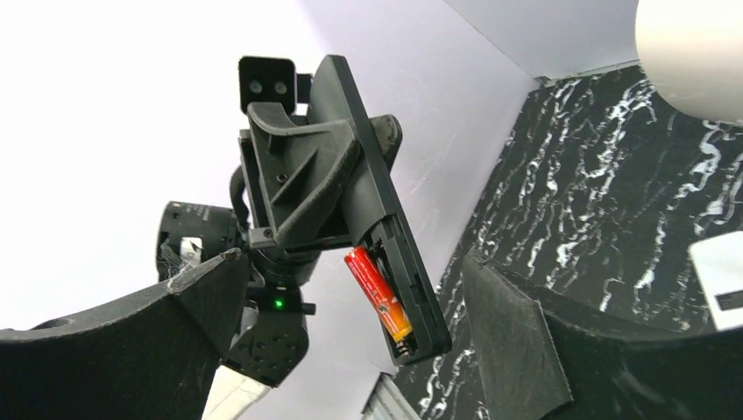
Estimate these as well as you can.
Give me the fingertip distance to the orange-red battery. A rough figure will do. approximately 2 centimetres
